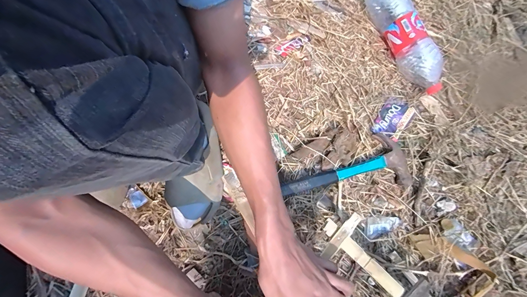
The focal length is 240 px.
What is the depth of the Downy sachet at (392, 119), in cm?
57.7
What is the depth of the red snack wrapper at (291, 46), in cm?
58.6
